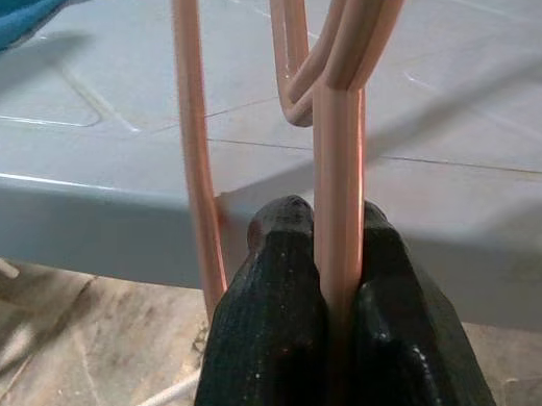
camera depth of point (486, 89) (centimeters)	17.5
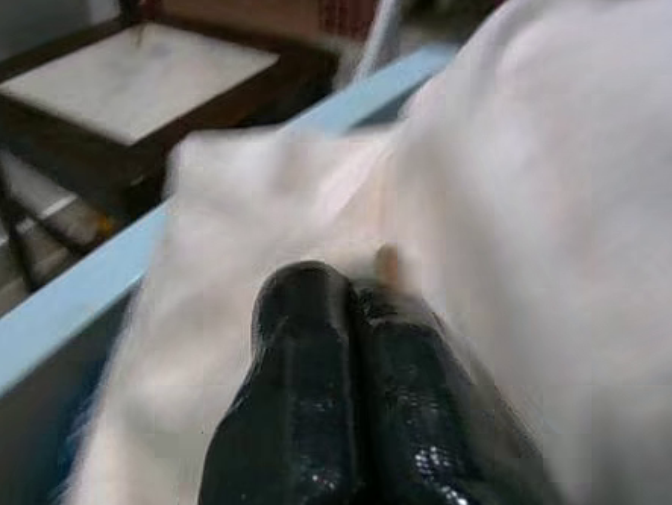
camera depth of point (96, 61) (centimeters)	87.5
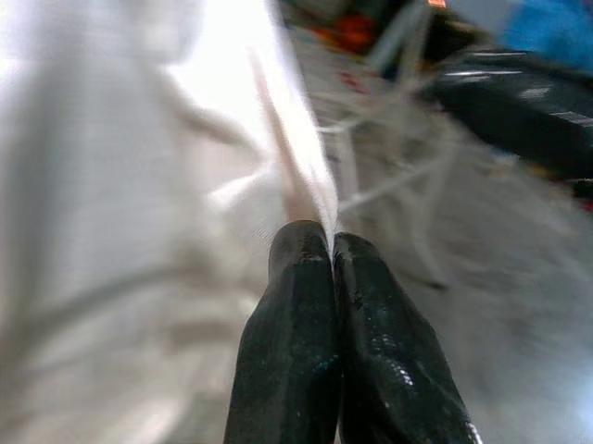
camera depth of point (296, 302) (centimeters)	6.2
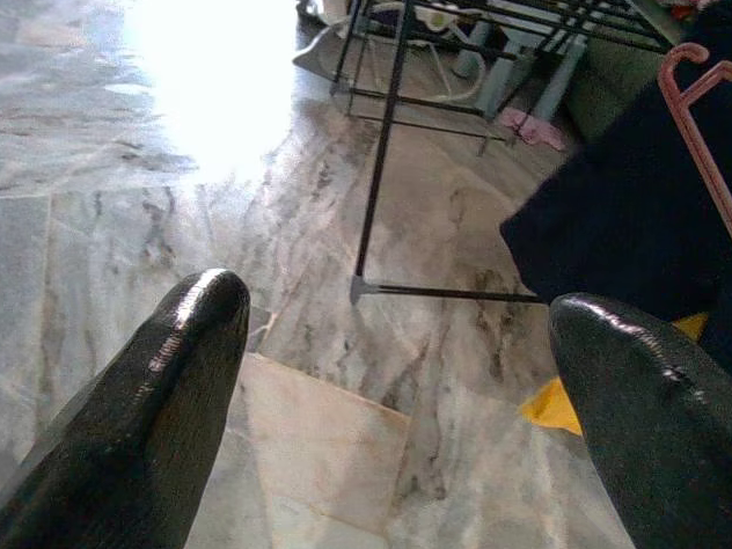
camera depth of point (58, 275) (centimeters)	86.5
